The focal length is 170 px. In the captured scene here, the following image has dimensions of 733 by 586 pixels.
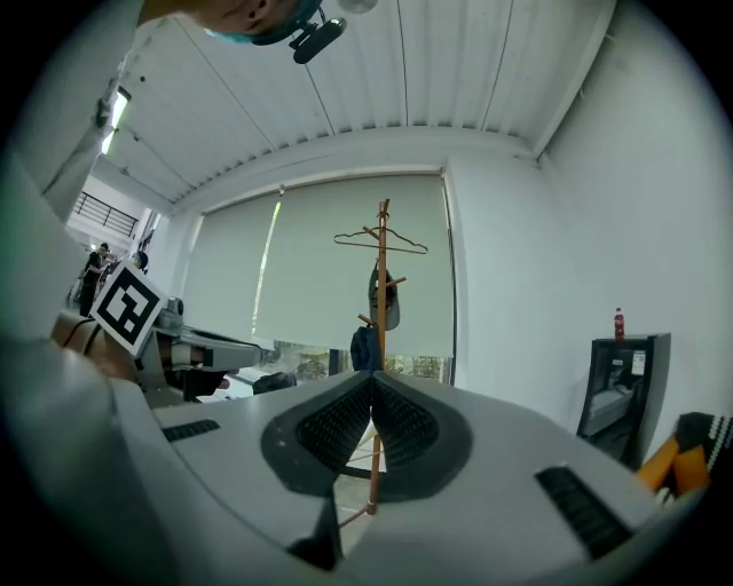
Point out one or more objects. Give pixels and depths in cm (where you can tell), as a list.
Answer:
- hanger [401, 248]
- coat stand [383, 287]: 70.6 cm

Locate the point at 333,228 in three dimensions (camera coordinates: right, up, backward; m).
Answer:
(-0.338, 0.557, -1.517)

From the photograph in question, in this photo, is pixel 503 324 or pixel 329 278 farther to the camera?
pixel 329 278

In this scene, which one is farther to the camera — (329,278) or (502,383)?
(329,278)

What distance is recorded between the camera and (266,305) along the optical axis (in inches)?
58.43

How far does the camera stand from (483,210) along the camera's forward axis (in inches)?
42.64

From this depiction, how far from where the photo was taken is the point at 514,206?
1.042 meters

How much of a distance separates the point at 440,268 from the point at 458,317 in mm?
394

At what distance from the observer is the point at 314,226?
61.65 inches

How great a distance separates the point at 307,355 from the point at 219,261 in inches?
64.15

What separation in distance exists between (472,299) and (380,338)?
689mm

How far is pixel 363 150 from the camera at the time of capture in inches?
54.64

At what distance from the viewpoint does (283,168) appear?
5.214 feet

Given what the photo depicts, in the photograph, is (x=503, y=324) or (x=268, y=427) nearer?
(x=268, y=427)

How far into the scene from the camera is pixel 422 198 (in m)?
1.427

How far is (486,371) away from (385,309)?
31.31 inches

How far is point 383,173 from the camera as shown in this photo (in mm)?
1531

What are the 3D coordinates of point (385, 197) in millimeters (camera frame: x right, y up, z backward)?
(135, 850, -1491)
